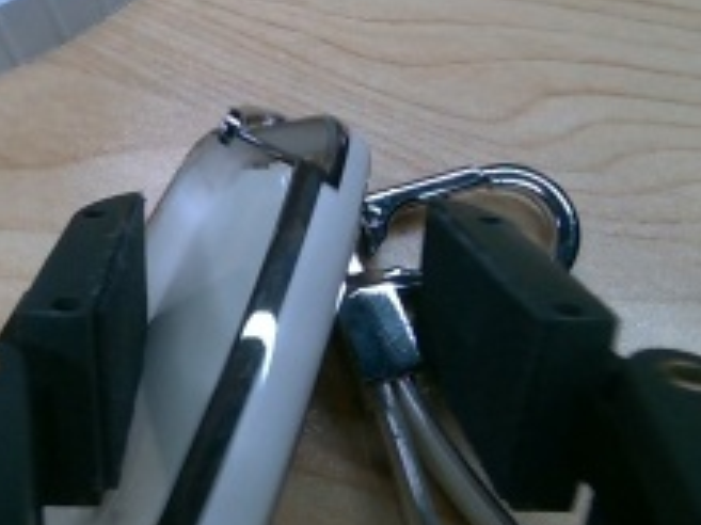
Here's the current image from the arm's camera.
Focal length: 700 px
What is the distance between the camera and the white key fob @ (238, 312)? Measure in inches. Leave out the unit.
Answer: 3.3
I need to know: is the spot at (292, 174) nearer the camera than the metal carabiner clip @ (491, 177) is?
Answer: yes
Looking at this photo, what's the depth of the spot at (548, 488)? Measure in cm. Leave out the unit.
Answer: 7.7
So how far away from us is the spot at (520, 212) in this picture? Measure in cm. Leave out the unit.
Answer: 12.2
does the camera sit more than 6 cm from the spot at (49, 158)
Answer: yes
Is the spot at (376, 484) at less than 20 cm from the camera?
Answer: yes
